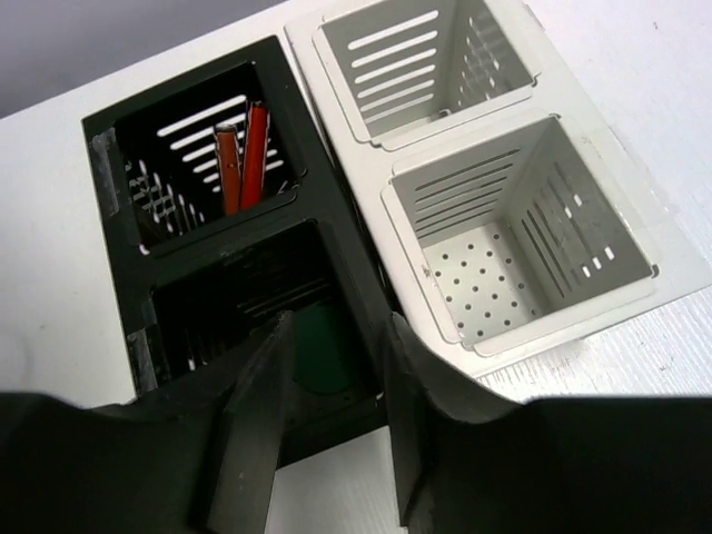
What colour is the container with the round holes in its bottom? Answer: Off-white or light grey
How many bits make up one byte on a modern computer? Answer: Eight bits
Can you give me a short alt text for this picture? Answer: Dark and pale slotted bins below a gripper
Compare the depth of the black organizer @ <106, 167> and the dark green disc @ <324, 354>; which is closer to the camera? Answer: It's the black organizer.
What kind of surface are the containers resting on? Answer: They are resting on a white surface.
